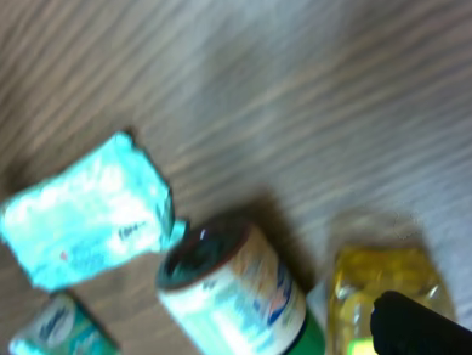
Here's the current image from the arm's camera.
- Any idea how wide the small teal packet @ 90,218 is? I need it in cm.
- Approximately 7.0 centimeters.
